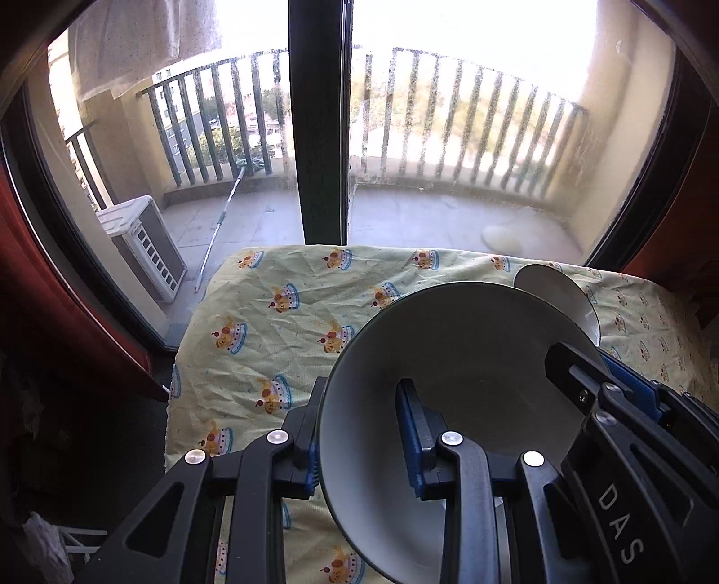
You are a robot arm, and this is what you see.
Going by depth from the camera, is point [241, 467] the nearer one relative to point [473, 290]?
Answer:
Yes.
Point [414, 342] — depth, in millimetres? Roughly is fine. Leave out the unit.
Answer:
115
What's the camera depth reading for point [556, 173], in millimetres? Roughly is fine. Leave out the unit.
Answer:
457
